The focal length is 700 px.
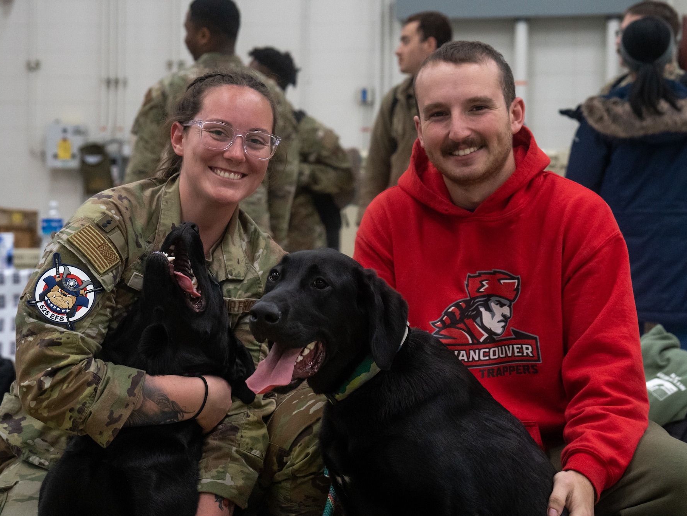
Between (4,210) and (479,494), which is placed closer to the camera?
(479,494)

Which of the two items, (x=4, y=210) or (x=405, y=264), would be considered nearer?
(x=405, y=264)

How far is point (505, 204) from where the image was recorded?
6.14 feet

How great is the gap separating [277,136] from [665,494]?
51.9 inches

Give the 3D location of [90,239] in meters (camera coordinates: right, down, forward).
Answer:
(-0.60, -0.04, 1.67)

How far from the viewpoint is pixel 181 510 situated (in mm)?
1615

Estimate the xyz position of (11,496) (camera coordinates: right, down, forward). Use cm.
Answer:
(-81, 58, 170)

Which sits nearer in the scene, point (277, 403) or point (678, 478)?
point (678, 478)

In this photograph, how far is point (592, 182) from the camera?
3.36 metres

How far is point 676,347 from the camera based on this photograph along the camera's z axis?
8.45 feet

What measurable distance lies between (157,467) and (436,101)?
114 cm

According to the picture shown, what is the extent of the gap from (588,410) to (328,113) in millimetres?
6987

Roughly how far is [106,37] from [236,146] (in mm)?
7244

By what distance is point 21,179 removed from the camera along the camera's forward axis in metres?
8.31

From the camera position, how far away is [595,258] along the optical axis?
67.9 inches

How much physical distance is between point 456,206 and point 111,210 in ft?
2.96

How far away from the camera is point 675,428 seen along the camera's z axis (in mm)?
2179

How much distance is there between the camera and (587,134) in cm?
331

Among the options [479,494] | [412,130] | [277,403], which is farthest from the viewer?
[412,130]

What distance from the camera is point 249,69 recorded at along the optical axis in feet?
9.38

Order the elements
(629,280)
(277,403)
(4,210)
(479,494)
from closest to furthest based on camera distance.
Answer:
1. (479,494)
2. (629,280)
3. (277,403)
4. (4,210)

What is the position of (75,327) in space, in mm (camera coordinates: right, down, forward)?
(-625, 161, 1633)

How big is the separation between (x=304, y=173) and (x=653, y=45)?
1889mm
